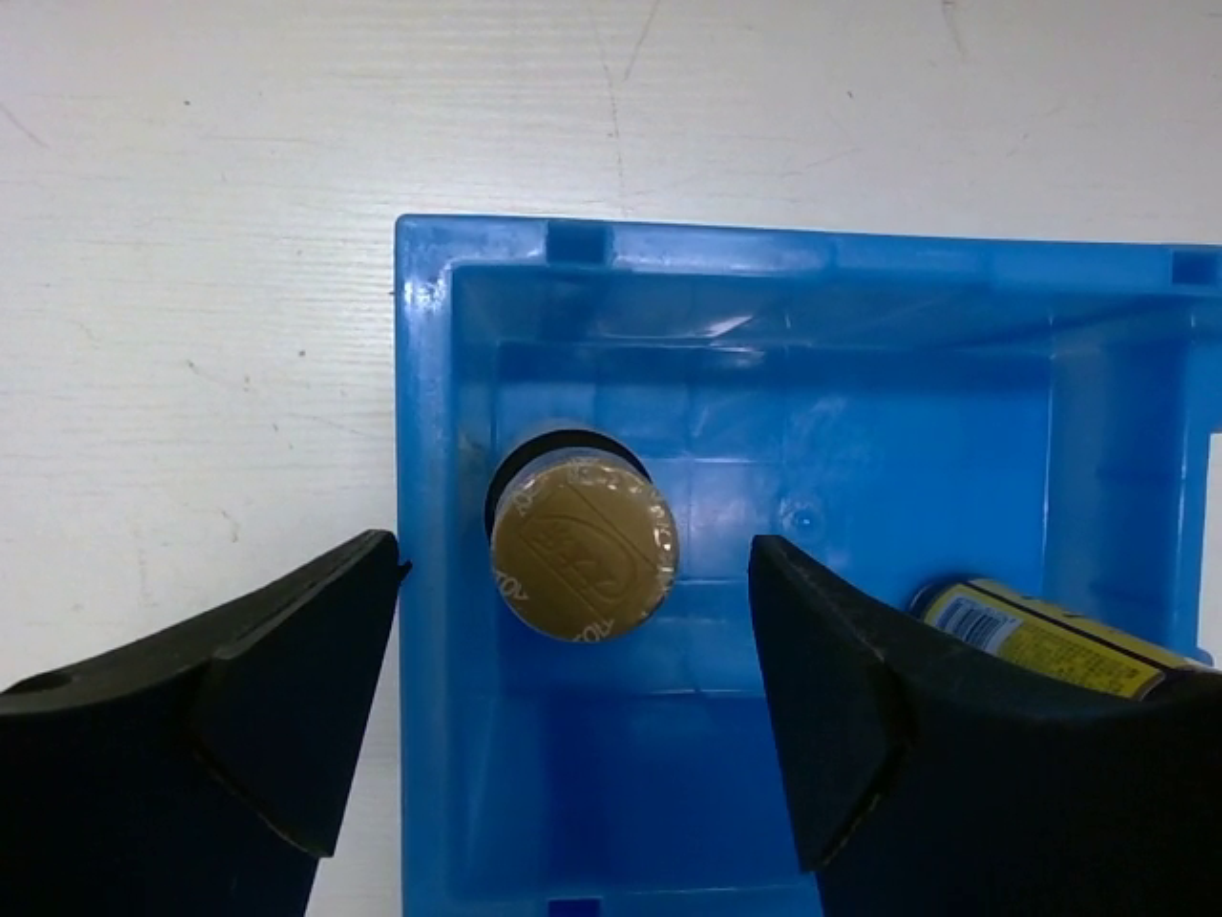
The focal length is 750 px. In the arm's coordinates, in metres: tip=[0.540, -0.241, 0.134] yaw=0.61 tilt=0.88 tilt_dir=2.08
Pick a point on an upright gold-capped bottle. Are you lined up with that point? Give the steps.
Upright gold-capped bottle: pixel (583, 554)
Spot straight below the gripper: (569, 550)
Offset right in the picture: about 0.000 m
Offset up in the picture: about 0.002 m
Picture right, in the arm's axes = (cos(yaw), sin(yaw)) = (cos(0.61), sin(0.61)) = (0.820, 0.573)
Picture up, in the arm's axes = (-sin(yaw), cos(yaw)) = (-0.573, 0.820)
Move = offset right * picture right + offset up * picture up = 0.000 * (0.820, 0.573) + 0.002 * (-0.573, 0.820) = (-0.001, 0.002) m
Target = tip + move = (0.540, -0.241) + (-0.001, 0.002) = (0.539, -0.239) m
Distance to move = sqrt((-0.001)^2 + 0.002^2) = 0.002 m
Lined up (within 0.02 m)? 0.002 < 0.02, so yes
